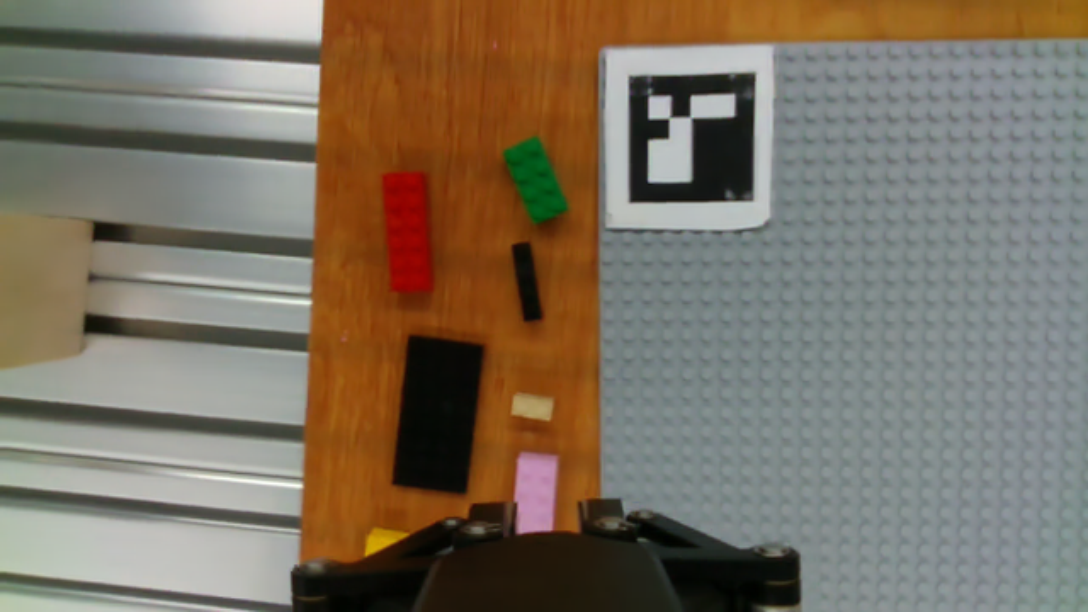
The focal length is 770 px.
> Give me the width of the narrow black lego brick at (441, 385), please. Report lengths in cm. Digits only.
3.1
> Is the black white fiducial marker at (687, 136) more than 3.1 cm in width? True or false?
true
